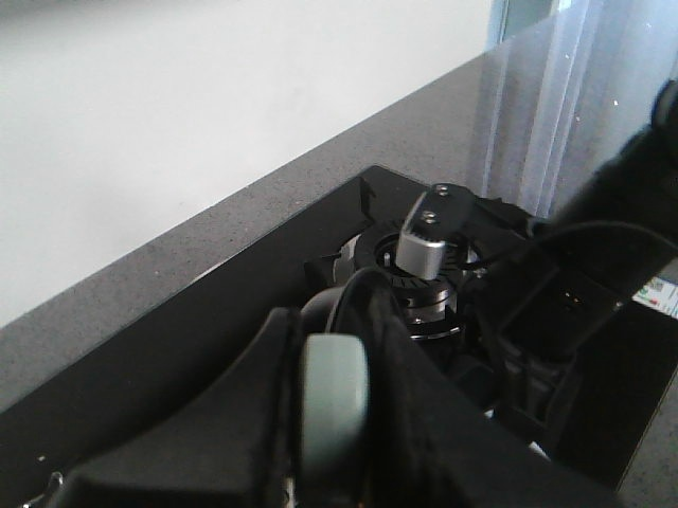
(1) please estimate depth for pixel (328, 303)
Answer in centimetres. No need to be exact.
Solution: about 18 cm
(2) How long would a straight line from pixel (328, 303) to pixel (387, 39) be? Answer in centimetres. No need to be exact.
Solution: about 71 cm
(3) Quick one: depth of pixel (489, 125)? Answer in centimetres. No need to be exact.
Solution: about 82 cm
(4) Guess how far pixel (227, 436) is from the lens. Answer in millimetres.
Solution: about 64 mm
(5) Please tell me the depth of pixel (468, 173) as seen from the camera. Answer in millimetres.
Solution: about 714 mm
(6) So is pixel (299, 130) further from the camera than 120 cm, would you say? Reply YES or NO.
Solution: NO
